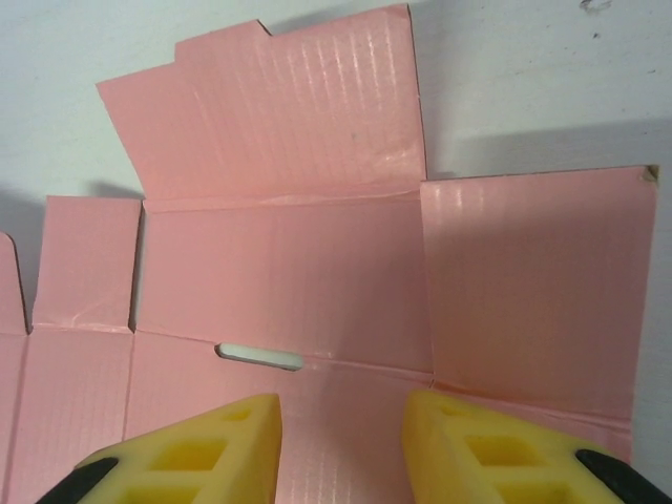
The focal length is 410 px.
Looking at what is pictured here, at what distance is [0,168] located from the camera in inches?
7.37

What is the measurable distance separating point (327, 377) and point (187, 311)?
2.03 inches

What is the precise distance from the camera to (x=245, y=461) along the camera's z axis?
6.5 centimetres

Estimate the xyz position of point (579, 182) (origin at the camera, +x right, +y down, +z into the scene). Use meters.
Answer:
(0.048, -0.014, 0.081)

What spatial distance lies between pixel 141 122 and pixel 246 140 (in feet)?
0.113

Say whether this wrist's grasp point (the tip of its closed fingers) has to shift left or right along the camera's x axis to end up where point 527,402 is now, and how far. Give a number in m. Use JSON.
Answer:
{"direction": "right", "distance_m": 0.038}

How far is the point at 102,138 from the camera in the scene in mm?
156

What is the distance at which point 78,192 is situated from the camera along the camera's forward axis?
159 millimetres

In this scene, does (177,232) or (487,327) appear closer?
(487,327)

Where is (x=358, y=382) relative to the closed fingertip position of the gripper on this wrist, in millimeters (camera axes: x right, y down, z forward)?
(4, -3, 7)

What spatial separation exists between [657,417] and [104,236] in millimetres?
158

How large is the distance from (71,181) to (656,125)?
18.8 centimetres

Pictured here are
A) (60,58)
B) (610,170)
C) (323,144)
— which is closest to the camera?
(610,170)

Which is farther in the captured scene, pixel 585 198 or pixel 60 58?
pixel 60 58

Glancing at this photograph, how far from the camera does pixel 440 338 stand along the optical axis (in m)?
0.092

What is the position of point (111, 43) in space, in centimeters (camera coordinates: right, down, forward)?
(-8.9, -8.2, 16.0)

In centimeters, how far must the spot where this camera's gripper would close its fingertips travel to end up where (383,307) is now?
2.5

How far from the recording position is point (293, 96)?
0.101 m

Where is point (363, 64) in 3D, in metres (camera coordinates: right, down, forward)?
(0.006, -0.043, 0.094)

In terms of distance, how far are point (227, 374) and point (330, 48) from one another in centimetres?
9.1

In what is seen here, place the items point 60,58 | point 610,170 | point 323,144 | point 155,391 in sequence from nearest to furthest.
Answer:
point 610,170
point 323,144
point 155,391
point 60,58

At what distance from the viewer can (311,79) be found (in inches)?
3.87

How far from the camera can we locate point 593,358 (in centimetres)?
7.9

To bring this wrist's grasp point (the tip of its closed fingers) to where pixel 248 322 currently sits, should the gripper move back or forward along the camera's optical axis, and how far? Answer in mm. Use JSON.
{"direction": "forward", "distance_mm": 23}

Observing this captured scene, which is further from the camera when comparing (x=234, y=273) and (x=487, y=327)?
(x=234, y=273)

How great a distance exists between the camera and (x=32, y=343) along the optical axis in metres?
0.140
